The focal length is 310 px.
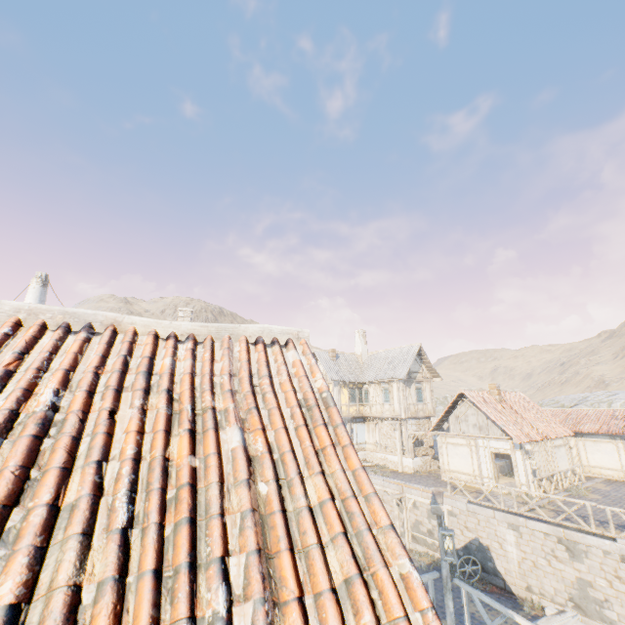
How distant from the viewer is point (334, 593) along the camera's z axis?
66.6 inches

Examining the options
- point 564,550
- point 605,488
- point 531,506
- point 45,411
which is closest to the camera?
point 45,411

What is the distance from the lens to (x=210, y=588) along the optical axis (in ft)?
5.12

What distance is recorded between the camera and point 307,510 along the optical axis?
203cm

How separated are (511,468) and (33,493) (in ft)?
95.2

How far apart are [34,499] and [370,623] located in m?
1.90

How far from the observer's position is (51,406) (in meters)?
2.17

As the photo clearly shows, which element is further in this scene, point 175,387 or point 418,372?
point 418,372

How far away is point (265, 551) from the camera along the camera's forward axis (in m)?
1.79

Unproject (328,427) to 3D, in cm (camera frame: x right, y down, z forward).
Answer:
(14, 102, 278)

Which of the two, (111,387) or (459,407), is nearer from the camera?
(111,387)

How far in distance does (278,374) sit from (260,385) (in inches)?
10.5

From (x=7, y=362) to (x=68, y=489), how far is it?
49.4 inches

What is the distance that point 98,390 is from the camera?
8.05ft

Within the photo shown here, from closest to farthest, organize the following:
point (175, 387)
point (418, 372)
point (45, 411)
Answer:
point (45, 411) < point (175, 387) < point (418, 372)

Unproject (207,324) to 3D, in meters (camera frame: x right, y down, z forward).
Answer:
(-1.18, 0.14, 3.50)

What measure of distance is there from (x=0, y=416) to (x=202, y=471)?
132cm

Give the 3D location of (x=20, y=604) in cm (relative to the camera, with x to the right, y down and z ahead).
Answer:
(-126, 126, 134)

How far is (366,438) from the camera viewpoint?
28.4 metres

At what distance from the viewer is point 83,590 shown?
1447 mm

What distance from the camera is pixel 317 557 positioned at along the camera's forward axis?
1807mm

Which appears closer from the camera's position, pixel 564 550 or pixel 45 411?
pixel 45 411

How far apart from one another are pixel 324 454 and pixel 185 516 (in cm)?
108
